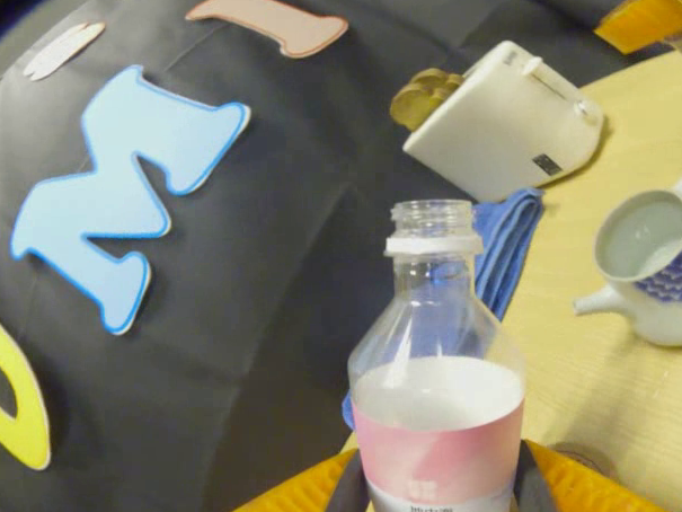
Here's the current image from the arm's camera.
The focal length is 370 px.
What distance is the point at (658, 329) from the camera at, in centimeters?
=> around 12.5 centimeters
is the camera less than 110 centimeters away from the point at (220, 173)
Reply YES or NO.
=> YES
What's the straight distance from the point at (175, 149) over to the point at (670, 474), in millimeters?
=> around 621 millimeters
